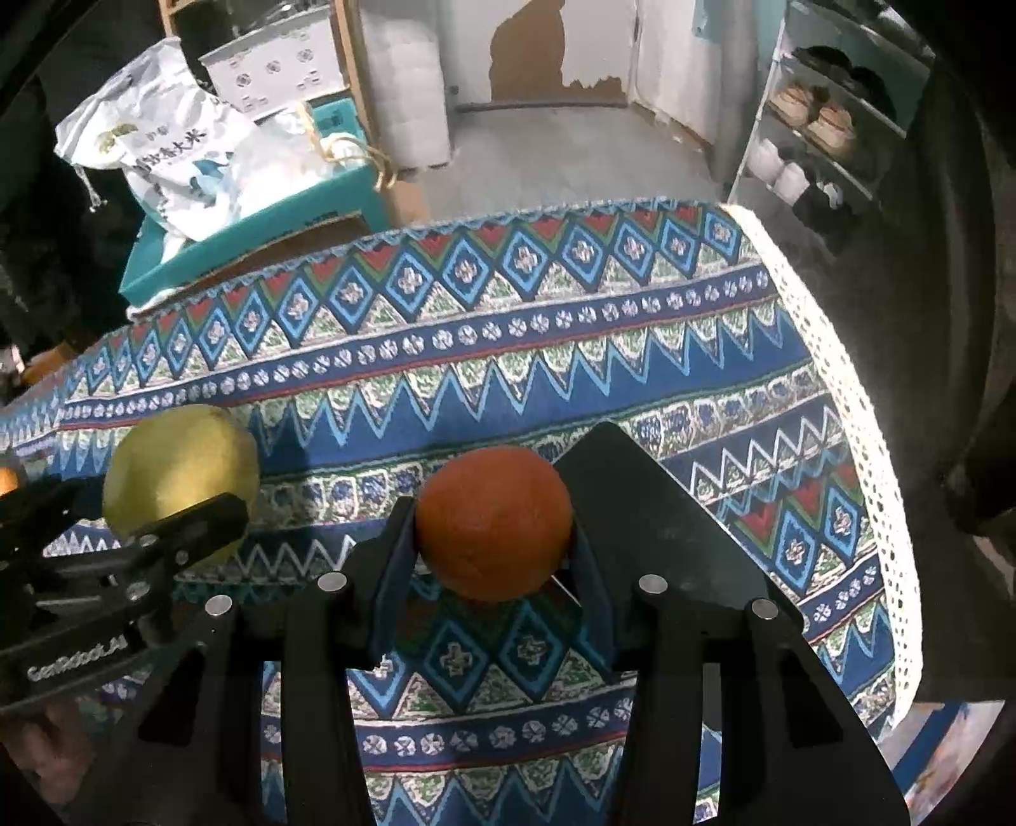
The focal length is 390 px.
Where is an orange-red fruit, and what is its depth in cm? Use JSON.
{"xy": [495, 511], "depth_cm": 9.6}
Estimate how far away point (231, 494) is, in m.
0.12
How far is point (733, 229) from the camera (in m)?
0.22
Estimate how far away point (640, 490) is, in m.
0.17
